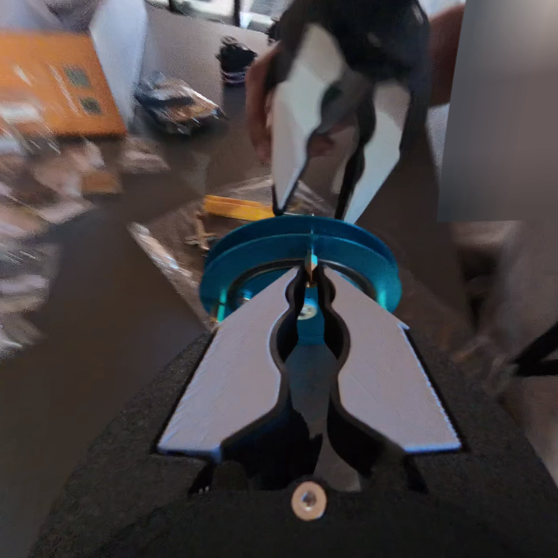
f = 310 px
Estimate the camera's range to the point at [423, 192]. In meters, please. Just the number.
0.355

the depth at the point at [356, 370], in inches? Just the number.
3.1

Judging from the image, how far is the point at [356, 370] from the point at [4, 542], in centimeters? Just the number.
22.2

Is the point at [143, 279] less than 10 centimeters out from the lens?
Nope

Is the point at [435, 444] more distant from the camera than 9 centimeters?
Nope

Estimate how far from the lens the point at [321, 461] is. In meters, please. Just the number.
0.195

